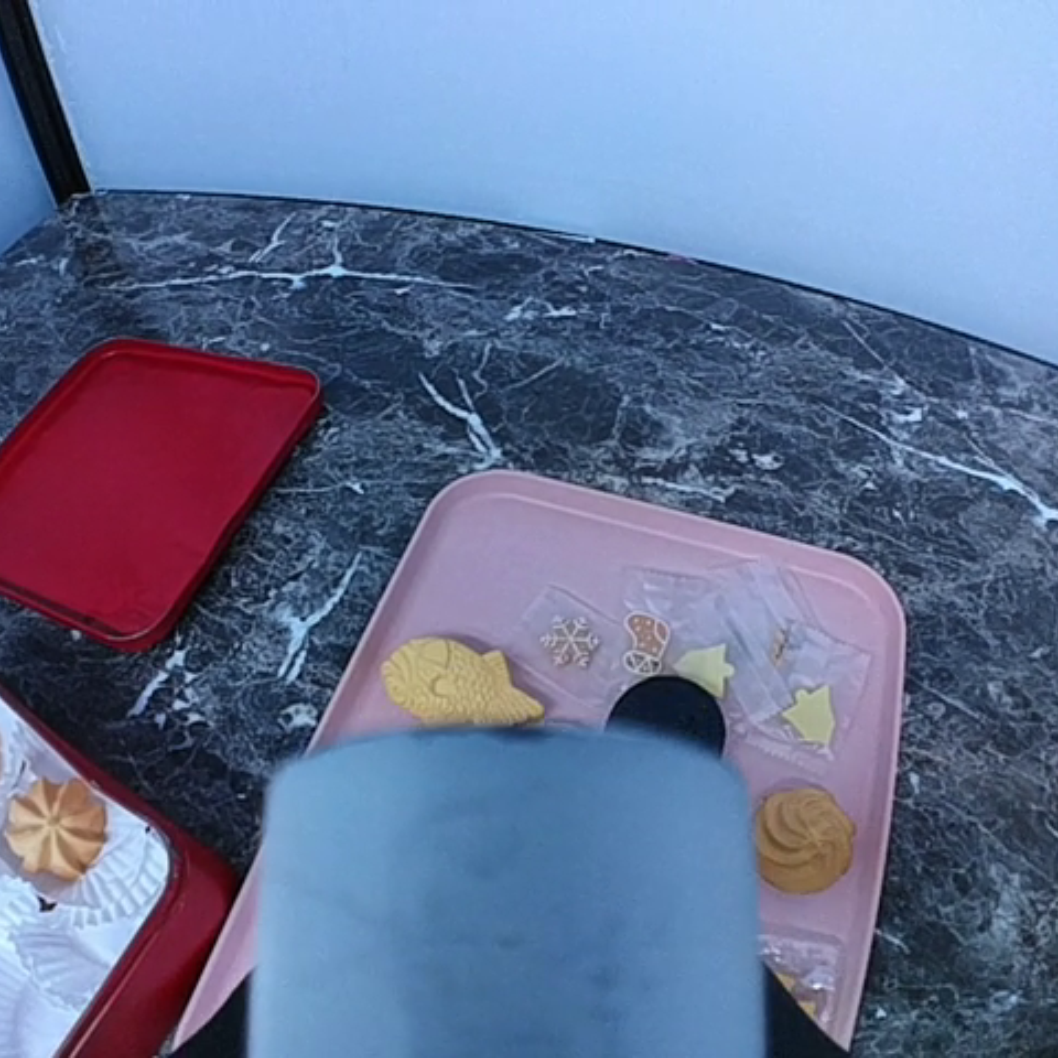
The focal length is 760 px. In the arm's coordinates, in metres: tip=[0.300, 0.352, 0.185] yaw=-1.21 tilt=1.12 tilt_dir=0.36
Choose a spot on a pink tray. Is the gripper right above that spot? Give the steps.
Pink tray: at (486, 549)
Where the gripper would land: (514, 990)
Error right in the picture ≈ -0.012 m
Error up in the picture ≈ 0.186 m
Picture right, in the arm's axes = (cos(yaw), sin(yaw)) = (cos(-1.21), sin(-1.21)) = (0.353, -0.936)
Picture up, in the arm's axes = (-sin(yaw), cos(yaw)) = (0.936, 0.353)
Move = error right × picture right + error up × picture up = -0.012 × (0.353, -0.936) + 0.186 × (0.936, 0.353) = (0.170, 0.077) m
Goal = tip + move = (0.300, 0.352) + (0.170, 0.077) = (0.470, 0.429) m
Distance to move = √(0.170² + 0.077²) = 0.187 m
Lined up (within 0.02 m)? 0.187 ≥ 0.02, so no
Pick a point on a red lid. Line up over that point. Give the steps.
Red lid: at (98, 519)
Where the gripper would land: (514, 990)
Error right in the picture ≈ -0.216 m
Error up in the picture ≈ 0.209 m
Picture right, in the arm's axes = (cos(yaw), sin(yaw)) = (cos(-1.21), sin(-1.21)) = (0.353, -0.936)
Picture up, in the arm's axes = (-sin(yaw), cos(yaw)) = (0.936, 0.353)
Move = error right × picture right + error up × picture up = -0.216 × (0.353, -0.936) + 0.209 × (0.936, 0.353) = (0.119, 0.276) m
Goal = tip + move = (0.300, 0.352) + (0.119, 0.276) = (0.419, 0.628) m
Distance to move = √(0.119² + 0.276²) = 0.301 m
Lined up to begin with (within 0.02 m)? 0.301 ≥ 0.02, so no
